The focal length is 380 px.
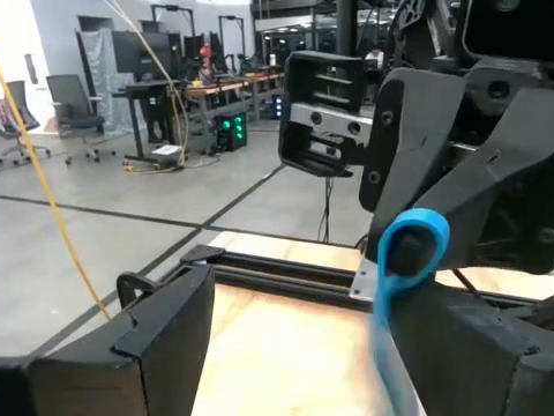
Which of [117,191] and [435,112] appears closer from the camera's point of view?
[435,112]

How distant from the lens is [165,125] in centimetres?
448.5

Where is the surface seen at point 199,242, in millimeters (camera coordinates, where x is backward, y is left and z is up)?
(-2608, 547, -239)

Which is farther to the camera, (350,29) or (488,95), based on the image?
(350,29)

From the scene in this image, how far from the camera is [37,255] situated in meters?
2.504

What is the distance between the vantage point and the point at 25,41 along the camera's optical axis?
16.140 feet

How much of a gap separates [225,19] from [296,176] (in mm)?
2746

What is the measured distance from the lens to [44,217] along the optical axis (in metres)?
3.127

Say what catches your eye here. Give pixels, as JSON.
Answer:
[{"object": "blurred strand", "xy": [409, 253]}]

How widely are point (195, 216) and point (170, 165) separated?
1.450 metres

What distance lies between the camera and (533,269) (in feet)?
0.413

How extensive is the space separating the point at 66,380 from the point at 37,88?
6.294m

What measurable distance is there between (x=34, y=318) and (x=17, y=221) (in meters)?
1.571

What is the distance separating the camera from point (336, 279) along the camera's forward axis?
58.9 centimetres

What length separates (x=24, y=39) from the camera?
4.914 meters

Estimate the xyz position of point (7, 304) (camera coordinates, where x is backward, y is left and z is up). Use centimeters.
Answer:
(-200.9, 150.1, -53.6)

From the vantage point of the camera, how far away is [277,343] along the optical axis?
0.477 m

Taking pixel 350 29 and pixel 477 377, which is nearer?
pixel 477 377
